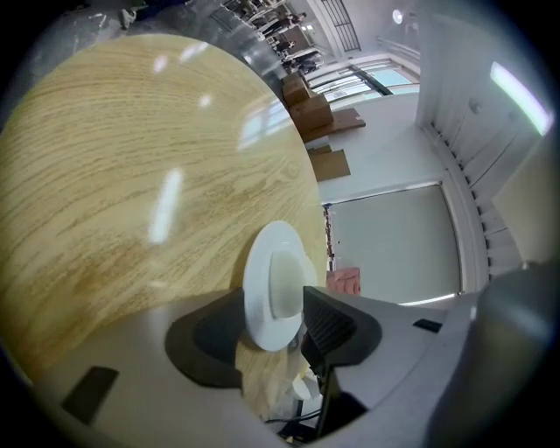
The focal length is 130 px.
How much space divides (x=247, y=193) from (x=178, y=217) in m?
0.068

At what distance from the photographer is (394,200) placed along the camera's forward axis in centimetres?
164.9

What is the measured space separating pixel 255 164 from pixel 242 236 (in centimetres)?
8.2

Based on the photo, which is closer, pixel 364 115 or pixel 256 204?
pixel 256 204

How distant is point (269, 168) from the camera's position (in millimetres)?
165

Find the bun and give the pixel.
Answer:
(284, 281)

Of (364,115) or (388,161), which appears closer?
(388,161)

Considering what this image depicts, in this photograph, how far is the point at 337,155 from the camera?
6.963ft

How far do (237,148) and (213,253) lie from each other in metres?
0.100

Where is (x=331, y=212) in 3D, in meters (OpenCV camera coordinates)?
(0.914, -0.212, 2.141)

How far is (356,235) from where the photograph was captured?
186.3cm

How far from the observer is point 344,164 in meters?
2.035

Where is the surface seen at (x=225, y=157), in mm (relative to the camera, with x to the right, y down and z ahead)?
(-44, -57, 102)

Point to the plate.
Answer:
(261, 301)

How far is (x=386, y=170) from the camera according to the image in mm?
1671

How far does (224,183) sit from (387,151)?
2.742 meters

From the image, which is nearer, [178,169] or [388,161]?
[178,169]

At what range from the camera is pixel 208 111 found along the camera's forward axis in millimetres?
86

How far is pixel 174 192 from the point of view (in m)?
0.065
